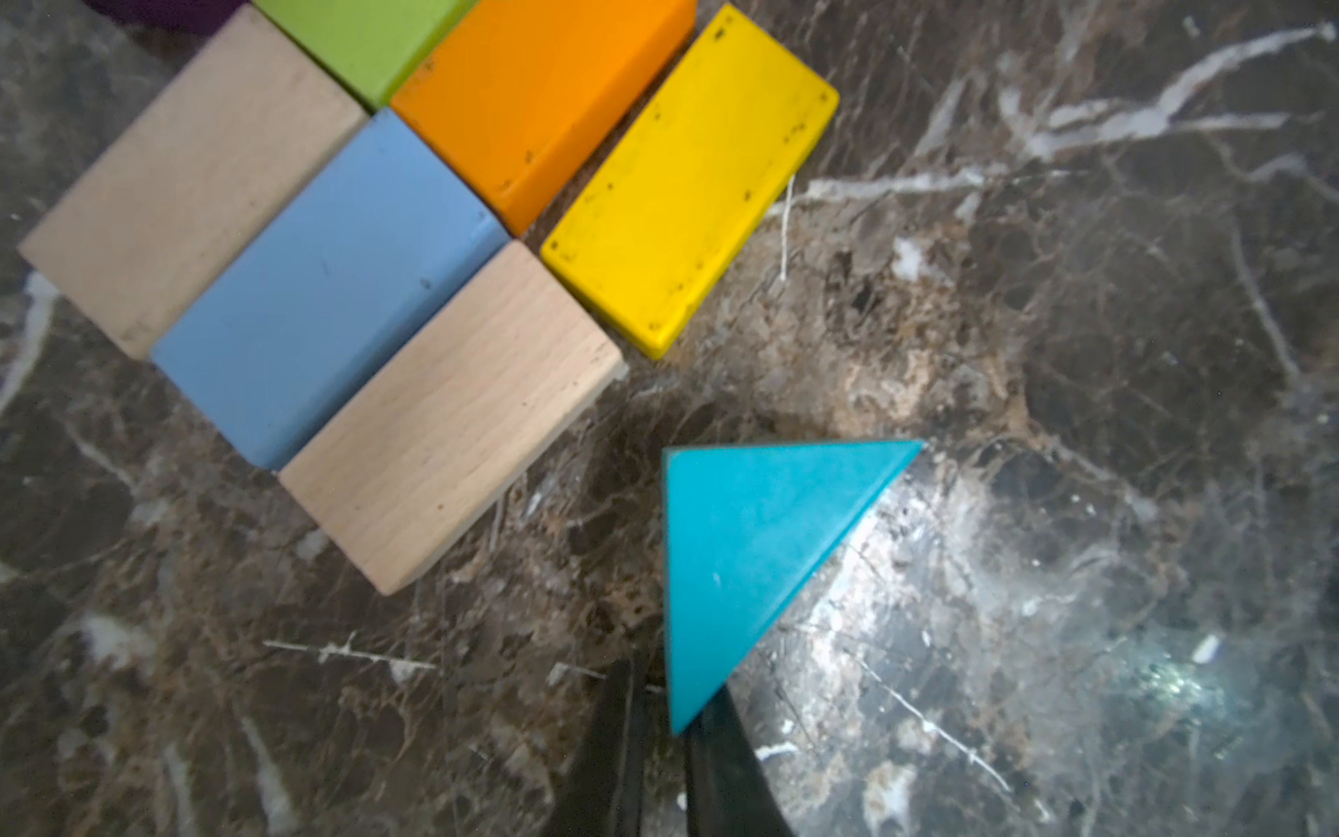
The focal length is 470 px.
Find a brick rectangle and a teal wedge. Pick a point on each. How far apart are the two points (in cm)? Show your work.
Brick rectangle: pixel (326, 290), depth ≈ 8.5 cm
Teal wedge: pixel (754, 552), depth ≈ 7.2 cm
Offset in the image plane ≈ 8.5 cm
Depth offset = 8.5 − 7.2 = 1.3 cm
Straight-line distance = √(offset in the image plane² + depth offset²) = √(8.5² + 1.3²) = 8.6 cm
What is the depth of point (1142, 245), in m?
0.107
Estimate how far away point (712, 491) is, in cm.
7.1
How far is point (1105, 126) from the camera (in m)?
0.107
